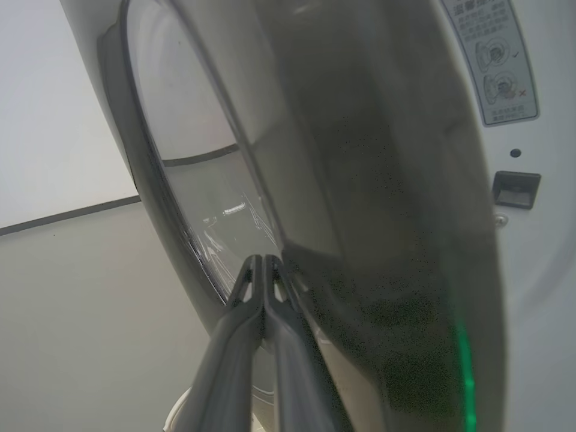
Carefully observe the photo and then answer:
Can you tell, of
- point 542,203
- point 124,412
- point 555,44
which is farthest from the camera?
point 124,412

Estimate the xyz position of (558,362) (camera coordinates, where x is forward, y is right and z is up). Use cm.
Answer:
(19.3, 17.3, -9.4)

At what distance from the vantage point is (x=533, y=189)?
17.7 centimetres

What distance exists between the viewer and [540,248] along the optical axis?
18.6 centimetres

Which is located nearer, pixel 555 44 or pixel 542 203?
pixel 555 44

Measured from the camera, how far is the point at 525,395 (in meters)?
0.220

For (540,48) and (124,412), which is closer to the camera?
(540,48)

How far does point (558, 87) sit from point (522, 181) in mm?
50

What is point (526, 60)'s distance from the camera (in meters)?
0.156

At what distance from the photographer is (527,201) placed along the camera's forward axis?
7.17 inches

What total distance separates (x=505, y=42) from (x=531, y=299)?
155 mm

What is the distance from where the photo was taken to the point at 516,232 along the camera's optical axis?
19.2 centimetres

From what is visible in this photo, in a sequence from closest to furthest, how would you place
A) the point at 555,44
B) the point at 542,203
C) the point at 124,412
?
the point at 555,44 → the point at 542,203 → the point at 124,412

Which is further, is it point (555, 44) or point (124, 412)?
point (124, 412)

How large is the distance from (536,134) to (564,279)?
88mm

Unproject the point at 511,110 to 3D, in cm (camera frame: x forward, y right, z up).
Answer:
(16.8, 11.6, 5.5)

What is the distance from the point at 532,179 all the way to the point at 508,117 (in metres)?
0.037

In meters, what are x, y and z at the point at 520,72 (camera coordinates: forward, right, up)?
(0.159, 0.114, 0.070)

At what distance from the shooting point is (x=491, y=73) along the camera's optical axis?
167 mm

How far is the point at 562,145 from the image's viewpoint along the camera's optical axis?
161 mm

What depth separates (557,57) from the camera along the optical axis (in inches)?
5.82

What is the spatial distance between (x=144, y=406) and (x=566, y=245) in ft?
2.226
